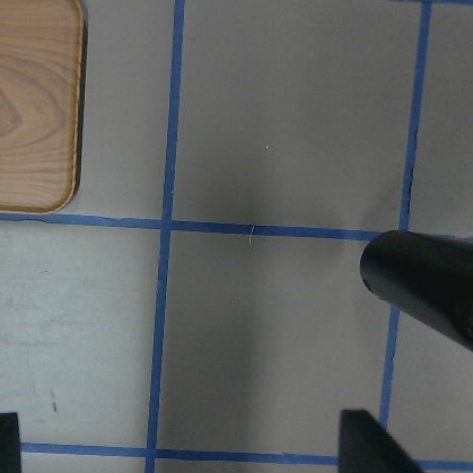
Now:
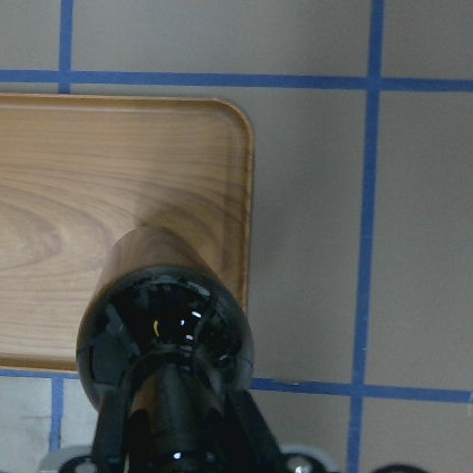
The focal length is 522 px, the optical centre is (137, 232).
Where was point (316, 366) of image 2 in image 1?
[135, 206]
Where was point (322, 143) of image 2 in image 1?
[140, 26]
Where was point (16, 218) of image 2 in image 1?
out of view
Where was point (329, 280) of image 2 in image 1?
[144, 136]
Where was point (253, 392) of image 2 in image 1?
[86, 227]
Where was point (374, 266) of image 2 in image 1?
[179, 126]
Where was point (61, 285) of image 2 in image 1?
out of view
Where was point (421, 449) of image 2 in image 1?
[215, 272]
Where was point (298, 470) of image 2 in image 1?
on the gripper
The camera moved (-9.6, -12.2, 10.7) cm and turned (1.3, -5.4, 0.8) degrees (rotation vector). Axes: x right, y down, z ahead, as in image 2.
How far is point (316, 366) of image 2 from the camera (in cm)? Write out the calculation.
Match in image 1: (135, 206)
Lens distortion: small
With the camera's turn undone = (135, 206) rotated by (-1.3, 5.4, -0.8) degrees = (184, 217)
Parallax in y = 217 - 366 = -149 px
Pixels from centre = 217 - 232 = -15 px
Depth = (focal length * move down - pixels from centre * move ahead) / parallax = (522 * (-12.2) - (-15) * 10.7) / (-149) = (-6368.4 - (-160.5)) / (-149) = -6207.9 / (-149) = 41.7 cm
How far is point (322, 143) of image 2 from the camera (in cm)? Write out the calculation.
Match in image 1: (140, 26)
Lens distortion: small
With the camera's turn undone = (140, 26) rotated by (-1.3, 5.4, -0.8) degrees = (186, 38)
Parallax in x = 186 - 322 = -136 px
Pixels from centre = 186 - 137 = 49 px
Depth = (focal length * move right - pixels from centre * move ahead) / parallax = (522 * (-9.6) - 49 * 10.7) / (-136) = (-5011.2 - 524.3) / (-136) = -5535.5 / (-136) = 40.7 cm
